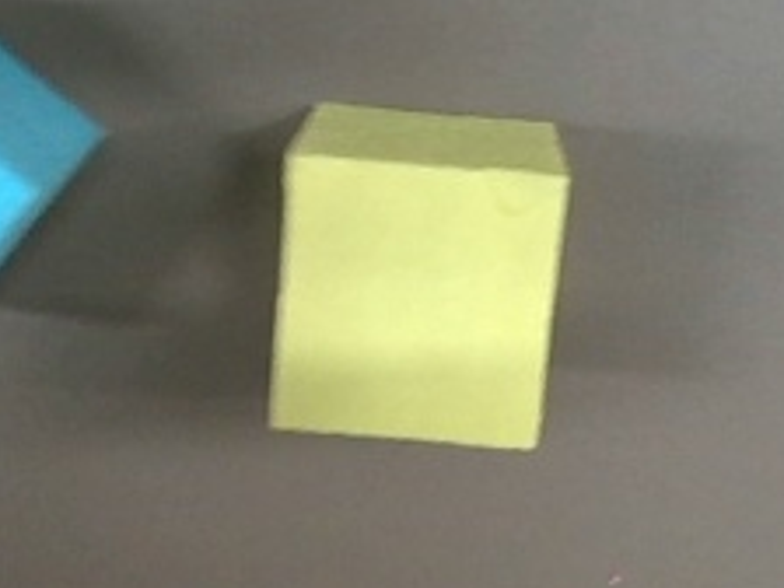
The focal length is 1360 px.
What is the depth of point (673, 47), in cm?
33.5
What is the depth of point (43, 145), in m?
0.313
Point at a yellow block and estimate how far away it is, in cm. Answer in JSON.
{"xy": [421, 215], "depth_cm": 28.9}
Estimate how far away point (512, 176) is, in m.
0.287
